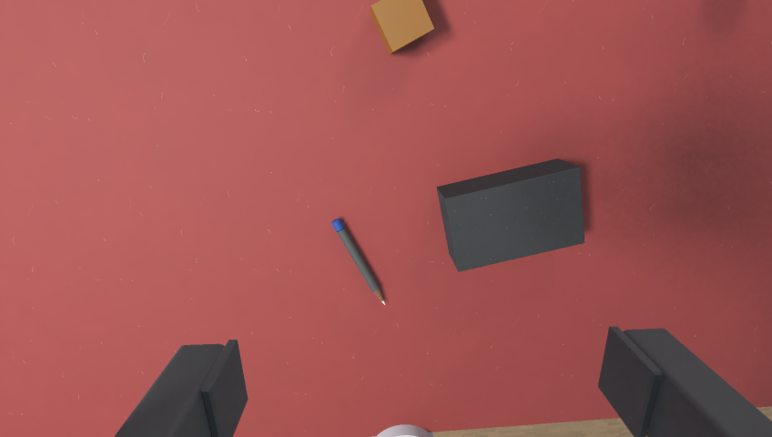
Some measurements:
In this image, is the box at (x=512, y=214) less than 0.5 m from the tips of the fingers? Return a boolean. True
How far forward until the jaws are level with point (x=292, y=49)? Approx. 0.319 m
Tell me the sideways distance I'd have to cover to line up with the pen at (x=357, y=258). Left by 0.035 m
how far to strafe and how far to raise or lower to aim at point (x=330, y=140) Left by 0.060 m, up by 0.013 m
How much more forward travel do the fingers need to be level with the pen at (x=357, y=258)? Approx. 0.309 m
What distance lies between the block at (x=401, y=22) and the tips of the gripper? Approx. 0.306 m
